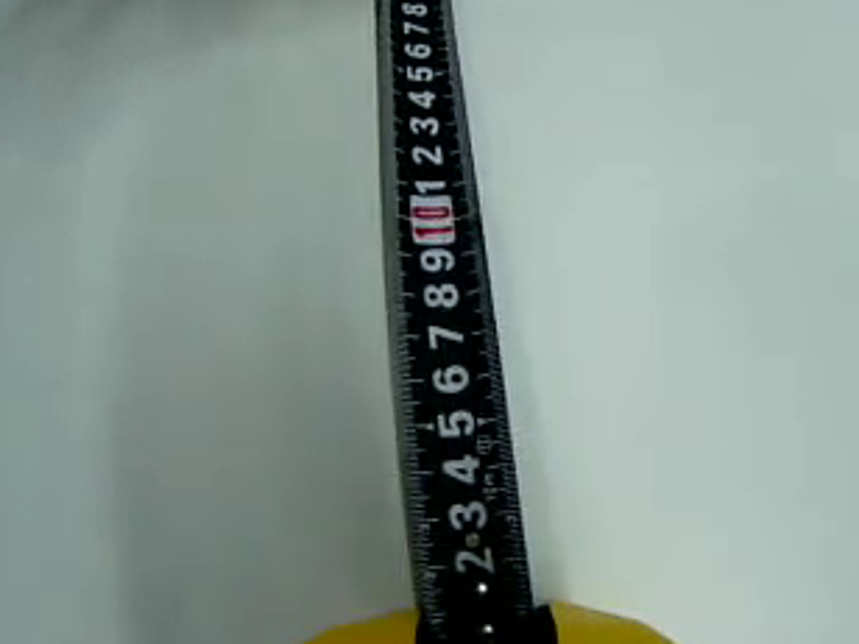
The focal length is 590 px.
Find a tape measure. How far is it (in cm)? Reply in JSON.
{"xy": [461, 486], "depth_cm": 11.7}
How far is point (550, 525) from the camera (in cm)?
13.0
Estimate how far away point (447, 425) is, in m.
0.121
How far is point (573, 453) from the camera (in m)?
0.134
